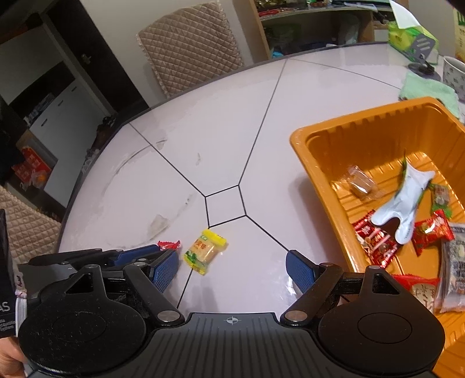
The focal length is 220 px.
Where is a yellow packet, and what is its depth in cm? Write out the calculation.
Pixel: (206, 251)
Endpoints: (191, 268), (218, 235)
Apparent size = √((218 - 191)² + (268 - 235)²) = 43 px
Physical size ≈ 4.6 cm
Distance from the camera = focal length · physical size / apparent size = 220 · 4.6 / 43 = 23.5 cm
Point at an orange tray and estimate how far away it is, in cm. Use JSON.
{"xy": [299, 145], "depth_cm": 17.7}
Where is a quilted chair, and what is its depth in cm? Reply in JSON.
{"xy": [191, 43], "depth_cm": 81.8}
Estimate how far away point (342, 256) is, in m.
0.18
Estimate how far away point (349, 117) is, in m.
0.18
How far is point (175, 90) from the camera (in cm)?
98.7
